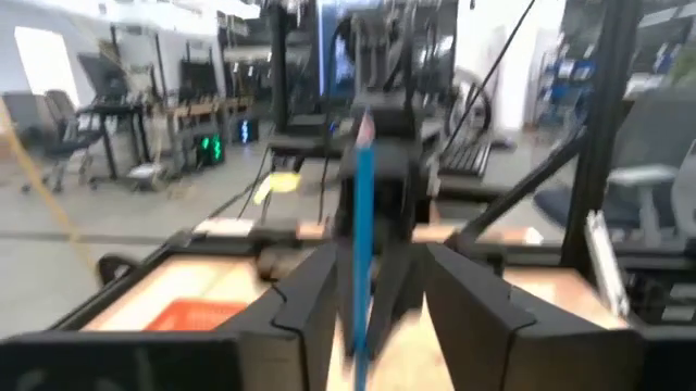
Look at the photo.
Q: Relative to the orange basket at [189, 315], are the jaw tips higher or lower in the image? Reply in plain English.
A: In the image, the jaw tips appear higher than the orange basket at [189, 315].
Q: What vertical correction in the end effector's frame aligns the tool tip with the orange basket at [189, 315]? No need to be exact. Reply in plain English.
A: For the arm to point straight at the orange basket at [189, 315], its up/down shift in the gripper frame is 9 inches down.
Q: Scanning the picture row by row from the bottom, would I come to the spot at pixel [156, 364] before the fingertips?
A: Yes.
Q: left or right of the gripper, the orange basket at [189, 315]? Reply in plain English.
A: Compared with the jaws, the orange basket at [189, 315] is off to the left.
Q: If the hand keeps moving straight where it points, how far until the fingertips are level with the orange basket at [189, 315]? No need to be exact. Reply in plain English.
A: The orange basket at [189, 315] lies ahead of the gripper tips, along the gripper axis, by 10 inches.
